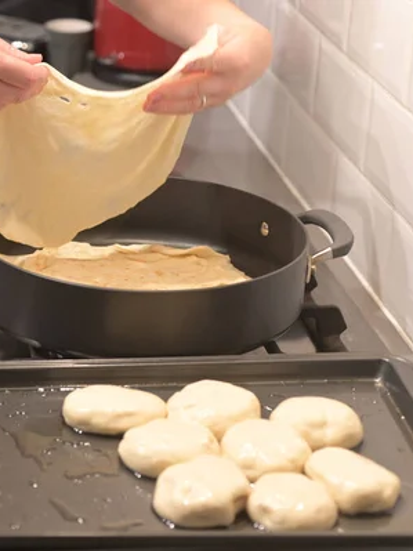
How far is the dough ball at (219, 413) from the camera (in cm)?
117.2
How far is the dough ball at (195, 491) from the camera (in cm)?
107.4
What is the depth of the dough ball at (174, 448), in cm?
112.6
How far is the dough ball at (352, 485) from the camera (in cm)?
109.1
